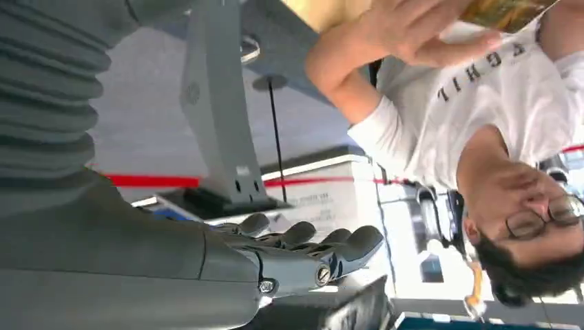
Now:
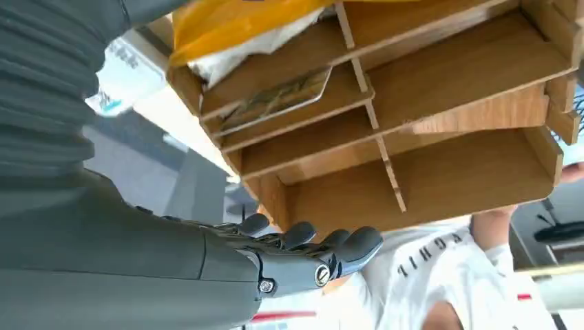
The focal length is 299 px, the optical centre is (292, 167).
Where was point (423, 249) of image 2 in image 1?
[470, 68]
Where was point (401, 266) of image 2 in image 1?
[441, 89]
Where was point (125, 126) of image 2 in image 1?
out of view
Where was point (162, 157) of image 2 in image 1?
[170, 24]
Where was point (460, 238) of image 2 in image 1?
[522, 49]
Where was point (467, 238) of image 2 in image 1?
[532, 48]
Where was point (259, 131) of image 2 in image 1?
out of view
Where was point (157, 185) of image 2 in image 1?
[175, 60]
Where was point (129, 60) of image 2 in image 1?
out of view
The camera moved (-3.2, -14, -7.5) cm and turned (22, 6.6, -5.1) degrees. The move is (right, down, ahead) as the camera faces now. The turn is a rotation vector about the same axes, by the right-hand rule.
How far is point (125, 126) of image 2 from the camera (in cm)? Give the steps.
Same point in image 1: out of view, so can't triangulate
Depth by eye ≈ 149.6 cm
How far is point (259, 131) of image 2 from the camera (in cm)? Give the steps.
Same point in image 1: out of view, so can't triangulate
Depth by eye ≈ 18.8 cm
